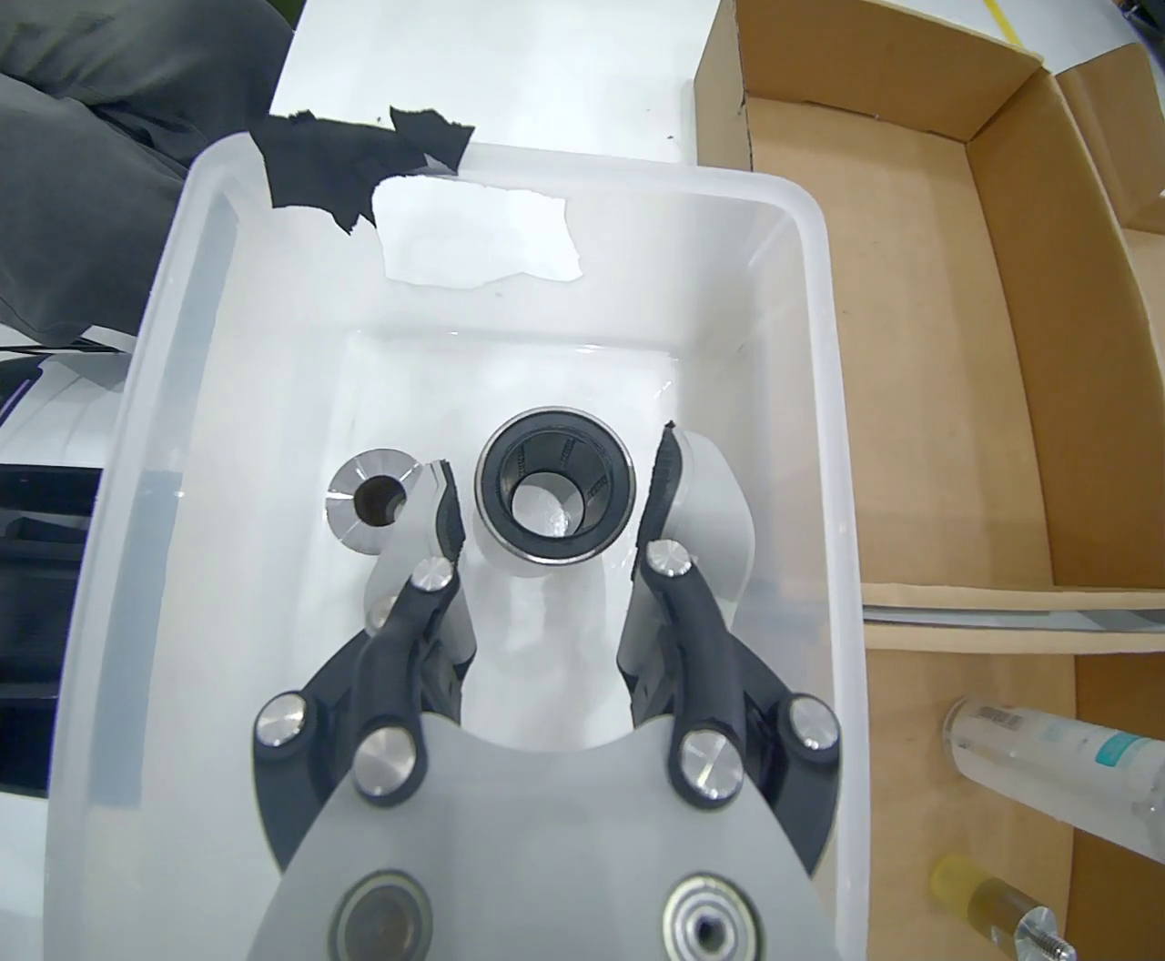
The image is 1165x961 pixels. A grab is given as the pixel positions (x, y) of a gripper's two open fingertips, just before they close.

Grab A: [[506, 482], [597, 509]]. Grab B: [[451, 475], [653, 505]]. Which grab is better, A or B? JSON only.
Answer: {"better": "B", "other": "too_narrow"}

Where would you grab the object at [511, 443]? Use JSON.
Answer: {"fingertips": [[457, 471], [645, 520]]}

